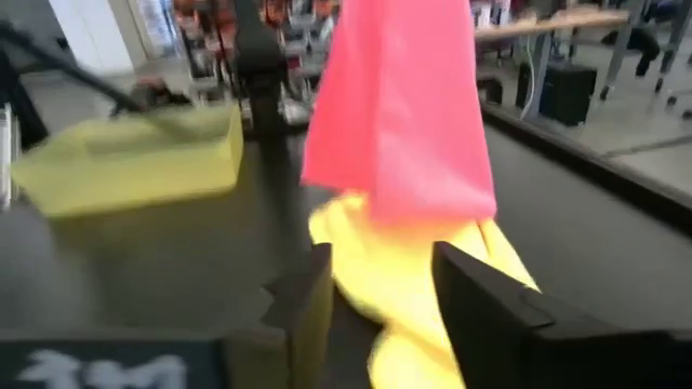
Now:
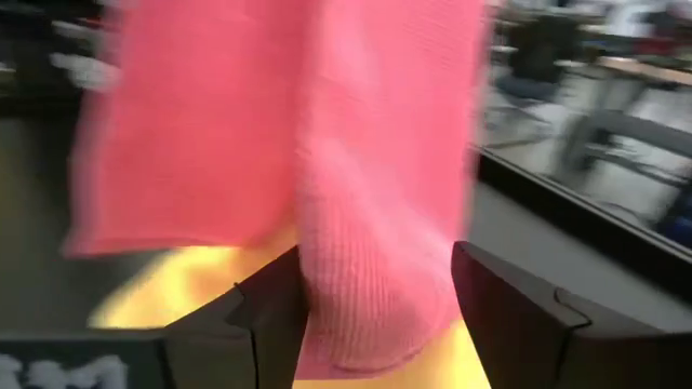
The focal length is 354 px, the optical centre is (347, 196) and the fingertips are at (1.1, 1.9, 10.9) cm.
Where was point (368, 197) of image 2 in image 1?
[413, 166]
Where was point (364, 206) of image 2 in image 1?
[411, 168]
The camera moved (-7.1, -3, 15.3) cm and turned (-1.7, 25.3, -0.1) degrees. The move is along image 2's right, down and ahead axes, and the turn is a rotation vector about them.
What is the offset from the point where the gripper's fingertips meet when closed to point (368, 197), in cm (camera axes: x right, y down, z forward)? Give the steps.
In image 1: (413, 166)
Lens distortion: small
Without the rotation = (413, 166) rotated by (1.7, -25.3, 0.1) degrees = (254, 155)
Parallax in x = 254 − 368 = -114 px
Pixels from centre = 254 − 347 = -93 px
Depth = (focal length × move right − pixels from centre × move ahead) ÷ parallax = (354 × (-7.1) − (-93) × 15.3) ÷ (-114) = (-2513.4 − (-1422.9)) ÷ (-114) = -1090.5 ÷ (-114) = 9.6 cm
Right of the camera = (x − centre x) × depth ÷ focal length = (368 − 347) × 9.6 ÷ 354 = 0.6 cm
Down from the camera = (y − centre y) × depth ÷ focal length = (197 − 196) × 9.6 ÷ 354 = 0.0 cm
Offset = (right, down, depth) − fingertips = (0.6, 0.0, 9.6) − (1.1, 1.9, 10.9) = (-0.5, -1.9, -1.3) cm
Would closing now pinch that exact spot? no
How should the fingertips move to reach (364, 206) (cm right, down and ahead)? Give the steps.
In image 1: (411, 168)
Lens distortion: small
Without the rotation = (411, 168) rotated by (1.7, -25.3, 0.1) degrees = (252, 157)
Parallax in x = 252 − 364 = -112 px
Pixels from centre = 252 − 347 = -95 px
Depth = (focal length × move right − pixels from centre × move ahead) ÷ parallax = (354 × (-7.1) − (-95) × 15.3) ÷ (-112) = (-2513.4 − (-1453.5)) ÷ (-112) = -1059.9 ÷ (-112) = 9.5 cm
Right of the camera = (x − centre x) × depth ÷ focal length = (364 − 347) × 9.5 ÷ 354 = 0.5 cm
Down from the camera = (y − centre y) × depth ÷ focal length = (206 − 196) × 9.5 ÷ 354 = 0.3 cm
Offset = (right, down, depth) − fingertips = (0.5, 0.3, 9.5) − (1.1, 1.9, 10.9) = (-0.6, -1.6, -1.4) cm
Would closing now pinch that exact spot? no
